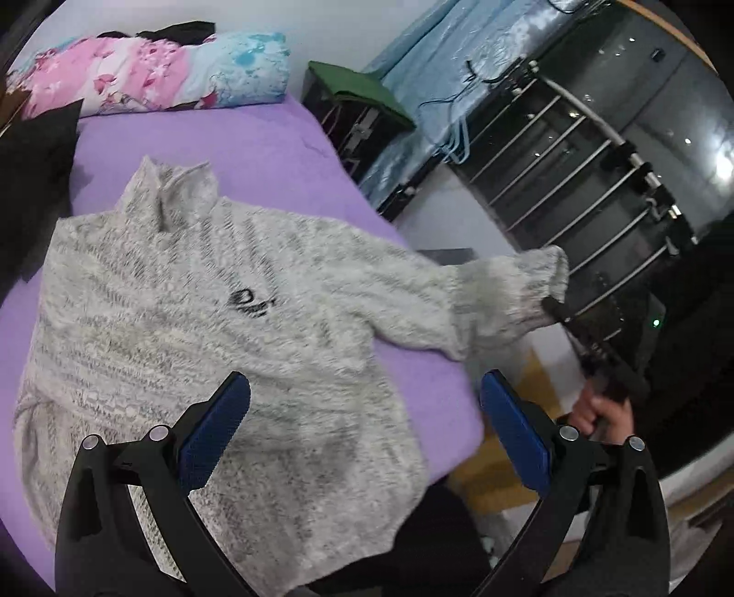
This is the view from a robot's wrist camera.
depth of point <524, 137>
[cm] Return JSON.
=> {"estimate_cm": 80.6}
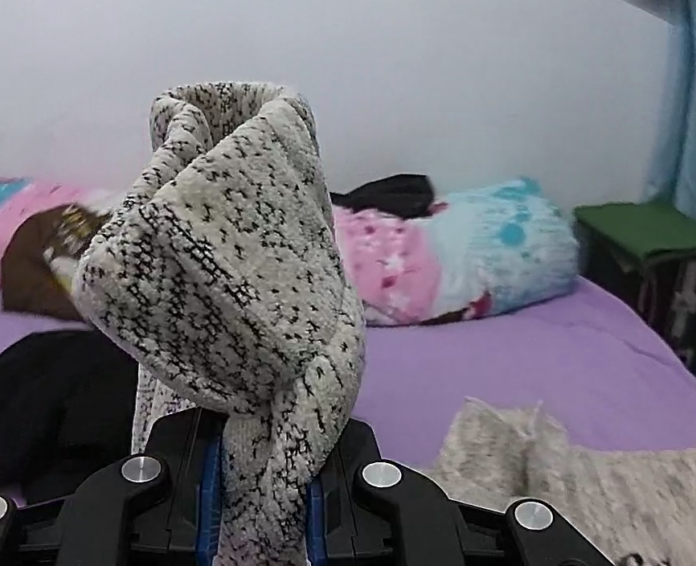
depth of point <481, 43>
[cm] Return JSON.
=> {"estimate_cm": 122.2}
